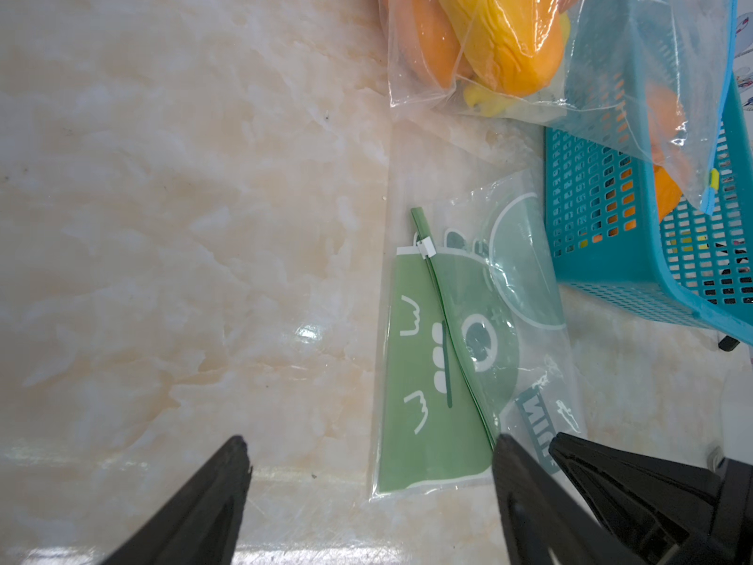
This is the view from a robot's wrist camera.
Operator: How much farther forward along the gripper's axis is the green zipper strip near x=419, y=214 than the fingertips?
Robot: Looks like 187 mm.
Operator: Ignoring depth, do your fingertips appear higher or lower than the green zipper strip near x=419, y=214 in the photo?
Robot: In the photo, the fingertips appear lower than the green zipper strip near x=419, y=214.
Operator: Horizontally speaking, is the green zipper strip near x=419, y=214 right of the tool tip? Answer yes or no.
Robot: yes
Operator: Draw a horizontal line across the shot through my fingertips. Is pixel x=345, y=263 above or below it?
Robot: In the shot, pixel x=345, y=263 is above the fingertips.
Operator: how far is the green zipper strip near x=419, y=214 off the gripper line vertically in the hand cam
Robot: It's 13 mm up.
